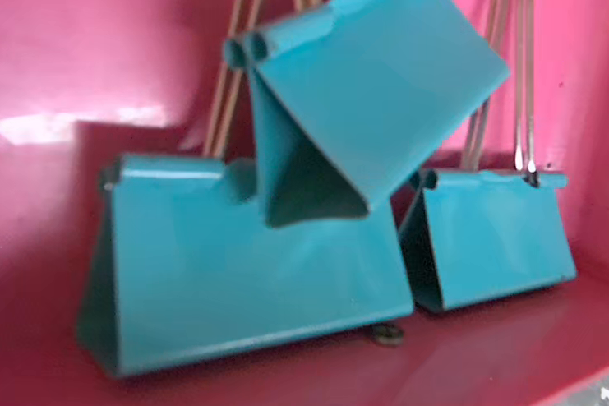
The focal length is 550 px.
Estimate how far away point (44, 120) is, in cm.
7.2
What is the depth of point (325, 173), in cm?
7.1
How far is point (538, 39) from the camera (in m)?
0.136
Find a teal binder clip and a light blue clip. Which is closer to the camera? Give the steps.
Teal binder clip: at (485, 246), depth ≈ 11.6 cm
Light blue clip: at (370, 75), depth ≈ 7.8 cm
Comparison: 7.8 < 11.6
Closer: light blue clip
